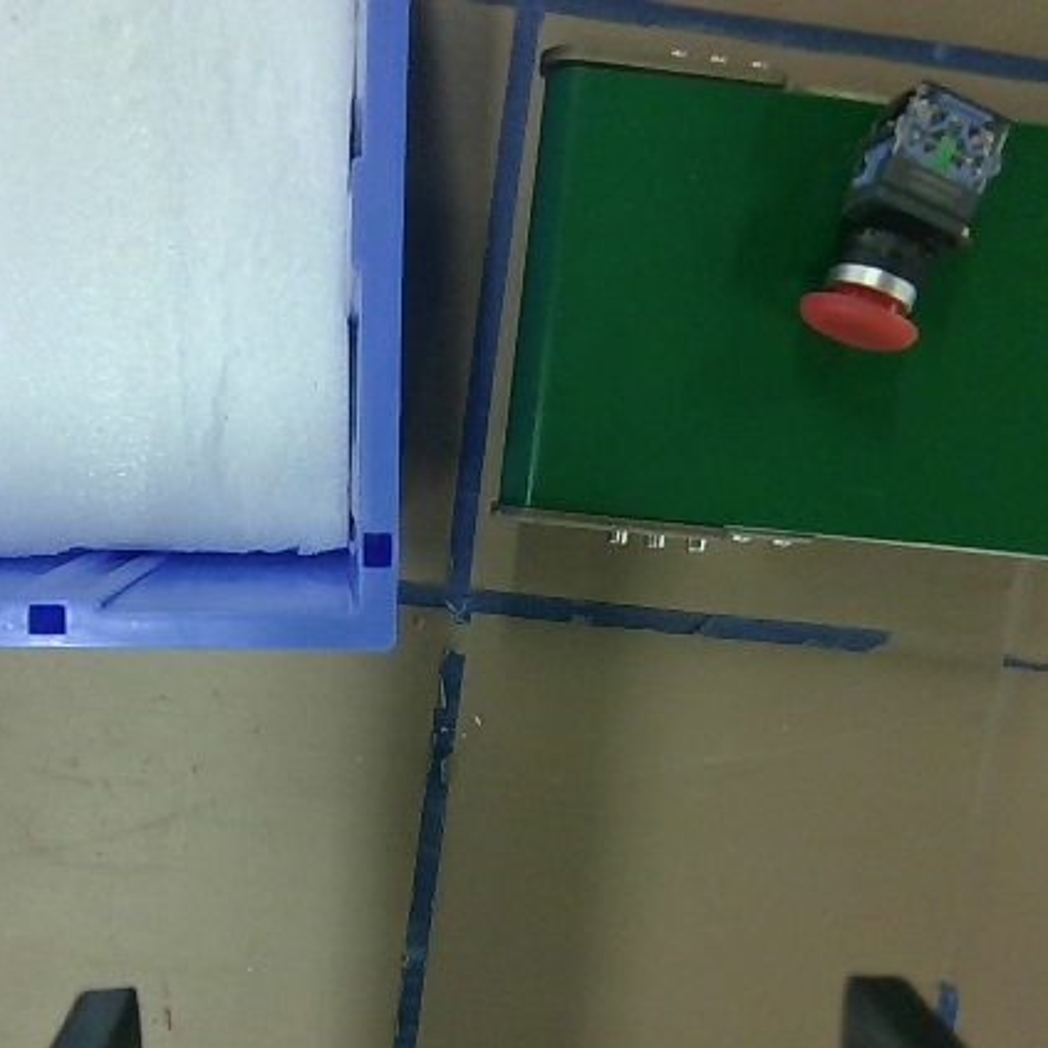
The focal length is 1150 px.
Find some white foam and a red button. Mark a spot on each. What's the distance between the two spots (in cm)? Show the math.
White foam: at (120, 172), depth ≈ 41.0 cm
Red button: at (858, 315), depth ≈ 37.8 cm
Offset across the image ≈ 25.7 cm
Depth offset = 41.0 - 37.8 = 3.2 cm
Distance = sqrt(offset across the image^2 + depth offset^2) = sqrt(25.7^2 + 3.2^2) = 25.9 cm
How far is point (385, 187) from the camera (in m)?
0.32
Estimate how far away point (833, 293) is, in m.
0.38
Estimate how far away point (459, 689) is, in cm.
47.7
